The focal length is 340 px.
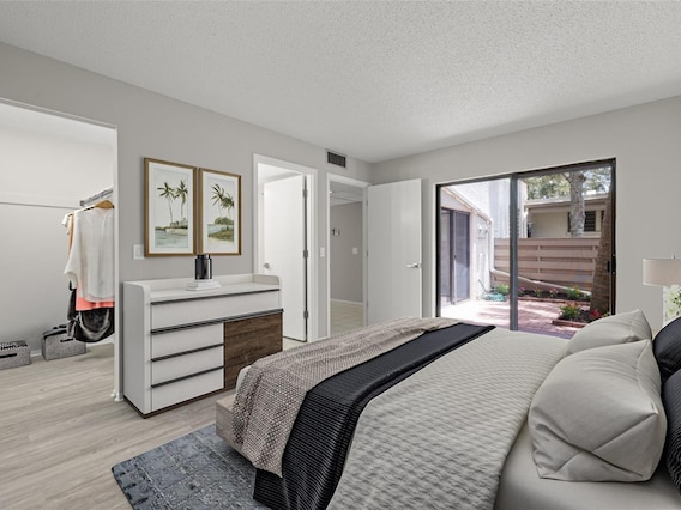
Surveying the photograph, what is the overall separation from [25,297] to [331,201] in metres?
5.32

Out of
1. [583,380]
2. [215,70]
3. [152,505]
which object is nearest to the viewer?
[583,380]

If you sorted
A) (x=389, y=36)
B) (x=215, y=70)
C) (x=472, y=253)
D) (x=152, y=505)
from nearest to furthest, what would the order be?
1. (x=152, y=505)
2. (x=389, y=36)
3. (x=215, y=70)
4. (x=472, y=253)

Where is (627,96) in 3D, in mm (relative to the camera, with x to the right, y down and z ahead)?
(2573, -1423, 3009)

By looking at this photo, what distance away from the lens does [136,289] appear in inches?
101

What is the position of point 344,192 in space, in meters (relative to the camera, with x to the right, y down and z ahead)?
(0.08, -1.23, 6.61)

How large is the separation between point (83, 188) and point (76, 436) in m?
3.25

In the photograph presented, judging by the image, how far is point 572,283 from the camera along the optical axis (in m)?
3.80

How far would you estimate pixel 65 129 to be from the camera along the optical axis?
3.76 meters

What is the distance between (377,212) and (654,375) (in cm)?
424

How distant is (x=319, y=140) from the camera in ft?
14.0

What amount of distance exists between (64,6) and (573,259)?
481cm

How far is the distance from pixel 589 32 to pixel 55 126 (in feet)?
15.9

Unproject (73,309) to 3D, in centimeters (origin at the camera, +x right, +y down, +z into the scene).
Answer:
(-275, 56, 352)

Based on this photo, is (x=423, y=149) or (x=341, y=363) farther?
(x=423, y=149)

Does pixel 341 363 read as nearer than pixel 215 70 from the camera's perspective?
Yes

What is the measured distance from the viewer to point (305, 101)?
10.3 ft

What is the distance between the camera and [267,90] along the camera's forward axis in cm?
293

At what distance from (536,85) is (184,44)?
274cm

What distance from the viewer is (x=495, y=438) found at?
1.03 metres

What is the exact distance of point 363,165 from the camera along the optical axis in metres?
5.27

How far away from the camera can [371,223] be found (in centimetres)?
528

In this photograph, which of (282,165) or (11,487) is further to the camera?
(282,165)
